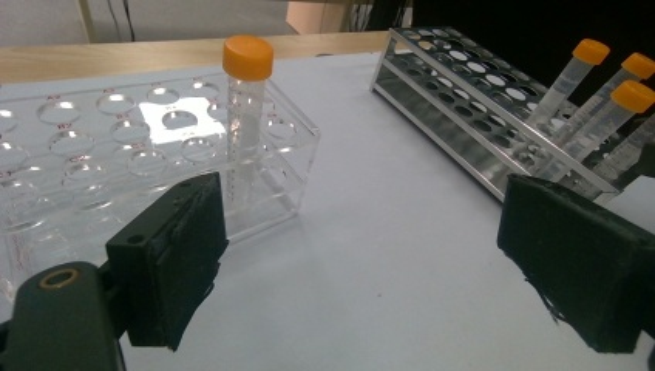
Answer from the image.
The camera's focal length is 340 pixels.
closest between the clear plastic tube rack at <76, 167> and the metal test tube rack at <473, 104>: The clear plastic tube rack.
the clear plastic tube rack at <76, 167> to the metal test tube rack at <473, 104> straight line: 33.2 centimetres.
